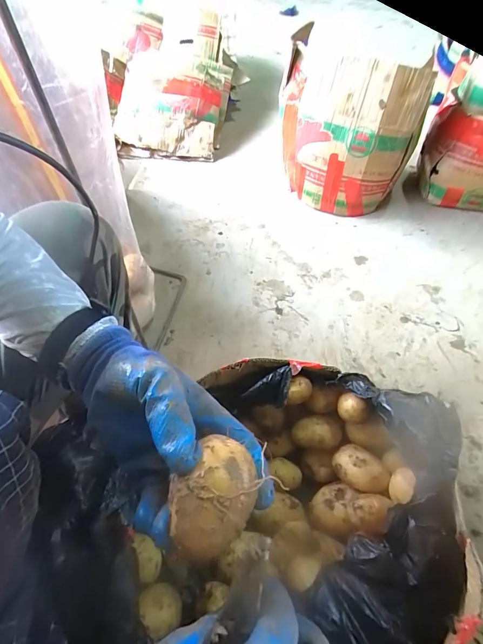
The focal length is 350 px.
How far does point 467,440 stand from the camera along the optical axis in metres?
0.692

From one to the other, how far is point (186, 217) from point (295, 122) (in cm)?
44.6

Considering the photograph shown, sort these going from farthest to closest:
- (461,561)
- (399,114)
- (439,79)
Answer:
(439,79) > (399,114) > (461,561)

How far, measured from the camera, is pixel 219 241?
1025 millimetres

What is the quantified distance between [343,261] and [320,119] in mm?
401

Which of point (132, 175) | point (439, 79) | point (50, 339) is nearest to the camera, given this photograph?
point (50, 339)

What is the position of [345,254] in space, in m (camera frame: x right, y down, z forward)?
(0.293, -0.190, 0.994)

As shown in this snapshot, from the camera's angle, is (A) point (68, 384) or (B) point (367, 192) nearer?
(A) point (68, 384)

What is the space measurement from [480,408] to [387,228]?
0.577 m

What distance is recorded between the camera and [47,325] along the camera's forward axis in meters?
0.281

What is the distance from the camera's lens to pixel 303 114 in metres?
1.014

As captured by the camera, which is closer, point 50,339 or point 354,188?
point 50,339

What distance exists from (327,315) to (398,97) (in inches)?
22.76

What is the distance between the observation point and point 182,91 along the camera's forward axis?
122.0 centimetres

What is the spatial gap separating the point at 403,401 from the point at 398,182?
2.957ft

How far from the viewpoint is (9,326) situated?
0.288 metres

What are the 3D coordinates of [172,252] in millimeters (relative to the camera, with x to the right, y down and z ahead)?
(-199, -199, 1012)

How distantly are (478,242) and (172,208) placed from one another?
35.91 inches

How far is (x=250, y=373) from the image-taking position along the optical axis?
0.591 m

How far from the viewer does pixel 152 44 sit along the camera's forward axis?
130.0cm

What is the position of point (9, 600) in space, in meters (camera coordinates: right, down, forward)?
(-0.204, 0.246, 0.311)

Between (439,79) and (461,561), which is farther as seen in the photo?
(439,79)

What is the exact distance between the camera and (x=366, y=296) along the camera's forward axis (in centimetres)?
89.7
